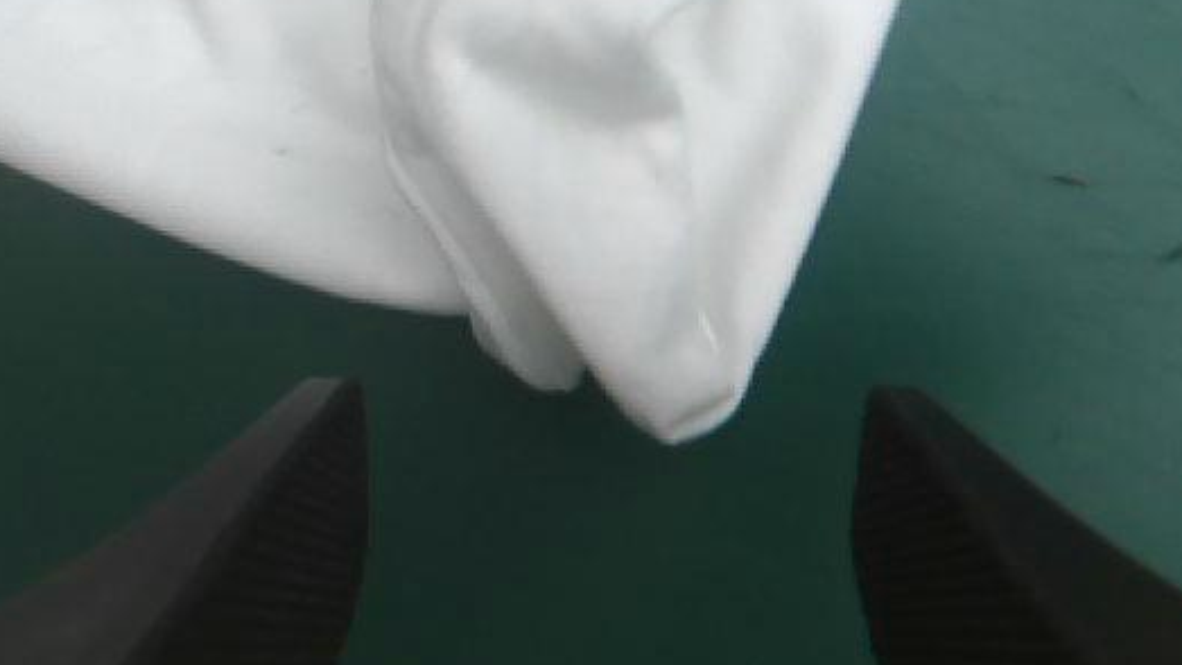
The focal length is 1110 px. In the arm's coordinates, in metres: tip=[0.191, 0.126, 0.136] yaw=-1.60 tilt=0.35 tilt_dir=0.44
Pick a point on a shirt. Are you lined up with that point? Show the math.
Shirt: pixel (649, 245)
Spot straight below the gripper: (645, 393)
Gap right in the image ≈ 0.001 m
Gap up in the image ≈ 0.021 m
Image right, in the arm's axes = (cos(yaw), sin(yaw)) = (cos(-1.60), sin(-1.60)) = (-0.029, -1.000)
Image up, in the arm's axes = (-sin(yaw), cos(yaw)) = (1.000, -0.029)
Move = gap right × image right + gap up × image up = 0.001 × (-0.029, -1.000) + 0.021 × (1.000, -0.029) = (0.021, -0.002) m
Goal = tip + move = (0.191, 0.126) + (0.021, -0.002) = (0.212, 0.124) m
Length of the move = √(0.021² + (-0.002)²) = 0.021 m
Lined up (within 0.02 m)? 0.021 ≥ 0.02, so no
